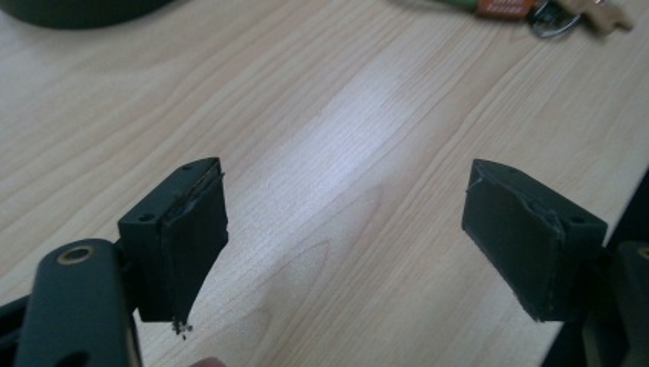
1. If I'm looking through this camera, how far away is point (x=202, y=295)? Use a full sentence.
Seen from the camera, point (x=202, y=295) lies at a depth of 146mm.
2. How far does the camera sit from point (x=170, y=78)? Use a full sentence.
Looking through the camera, point (x=170, y=78) is about 193mm away.
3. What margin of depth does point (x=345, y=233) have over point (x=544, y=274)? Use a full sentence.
Point (x=345, y=233) is more remote from the camera than point (x=544, y=274) by 85mm.
